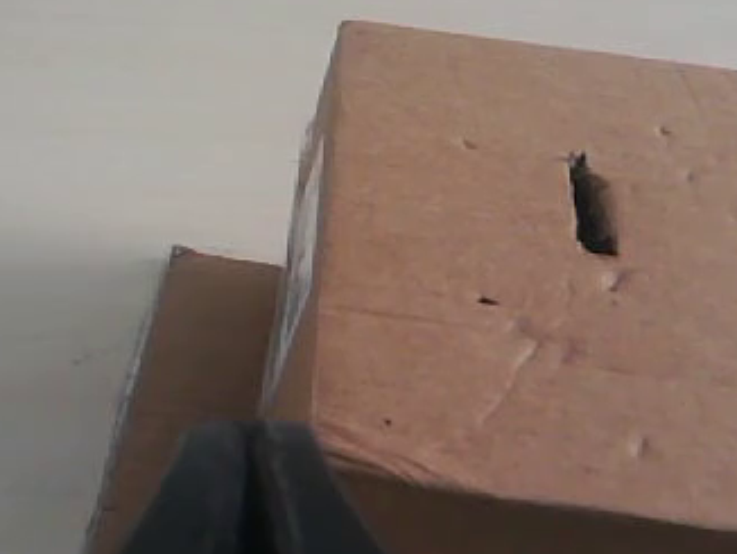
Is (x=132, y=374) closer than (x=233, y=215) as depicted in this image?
Yes

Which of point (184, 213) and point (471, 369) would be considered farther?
point (184, 213)

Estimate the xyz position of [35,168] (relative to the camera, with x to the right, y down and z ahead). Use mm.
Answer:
(-138, -45, 449)

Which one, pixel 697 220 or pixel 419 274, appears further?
pixel 697 220

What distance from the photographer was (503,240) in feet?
0.905

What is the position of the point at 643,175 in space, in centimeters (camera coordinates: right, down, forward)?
(7.3, -2.8, 30.8)

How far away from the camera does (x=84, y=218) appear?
42.9 cm

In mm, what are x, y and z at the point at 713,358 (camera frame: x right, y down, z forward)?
(74, 17, 253)

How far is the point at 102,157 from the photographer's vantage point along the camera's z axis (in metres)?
0.462

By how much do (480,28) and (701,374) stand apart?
0.396 m

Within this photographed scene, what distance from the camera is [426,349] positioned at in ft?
0.791

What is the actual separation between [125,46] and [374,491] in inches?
15.06

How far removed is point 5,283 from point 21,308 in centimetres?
1.5

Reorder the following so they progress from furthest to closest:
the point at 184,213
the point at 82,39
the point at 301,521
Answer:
the point at 82,39 → the point at 184,213 → the point at 301,521

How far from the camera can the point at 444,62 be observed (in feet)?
1.127

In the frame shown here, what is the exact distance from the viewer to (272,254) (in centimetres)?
42.9

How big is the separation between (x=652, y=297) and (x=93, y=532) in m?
0.166

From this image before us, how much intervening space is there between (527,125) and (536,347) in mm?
94

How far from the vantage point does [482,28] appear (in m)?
0.612

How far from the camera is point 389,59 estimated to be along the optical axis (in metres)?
0.340

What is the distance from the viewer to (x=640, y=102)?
1.115 feet

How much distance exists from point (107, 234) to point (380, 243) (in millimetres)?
186

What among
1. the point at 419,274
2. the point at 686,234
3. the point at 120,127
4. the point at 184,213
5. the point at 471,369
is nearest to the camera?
the point at 471,369
